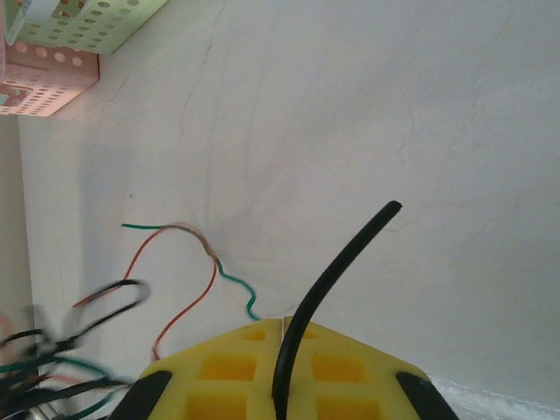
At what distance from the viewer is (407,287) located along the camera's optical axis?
0.148 metres

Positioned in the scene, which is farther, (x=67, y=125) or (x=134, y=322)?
(x=67, y=125)

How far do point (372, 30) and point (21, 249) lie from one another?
0.819 m

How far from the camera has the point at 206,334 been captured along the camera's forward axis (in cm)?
25.3

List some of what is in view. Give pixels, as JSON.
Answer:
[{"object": "black cable", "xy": [329, 277]}]

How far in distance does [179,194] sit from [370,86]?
170 mm

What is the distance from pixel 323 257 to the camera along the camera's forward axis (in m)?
0.177

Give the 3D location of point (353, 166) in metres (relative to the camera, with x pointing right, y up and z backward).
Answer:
(0.036, 0.020, -0.162)

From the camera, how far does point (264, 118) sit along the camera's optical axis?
201mm

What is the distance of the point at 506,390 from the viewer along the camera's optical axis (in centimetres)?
12.4

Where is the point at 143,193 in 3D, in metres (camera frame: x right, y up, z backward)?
(-0.121, 0.015, -0.308)

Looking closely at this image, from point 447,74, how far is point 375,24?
4.2cm

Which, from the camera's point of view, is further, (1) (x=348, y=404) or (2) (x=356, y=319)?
(2) (x=356, y=319)

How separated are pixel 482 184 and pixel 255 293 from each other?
140mm

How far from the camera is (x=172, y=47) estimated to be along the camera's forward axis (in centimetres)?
26.4

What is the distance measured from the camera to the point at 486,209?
0.412ft

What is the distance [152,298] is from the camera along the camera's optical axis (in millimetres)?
308

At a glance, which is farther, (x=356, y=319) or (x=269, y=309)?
(x=269, y=309)
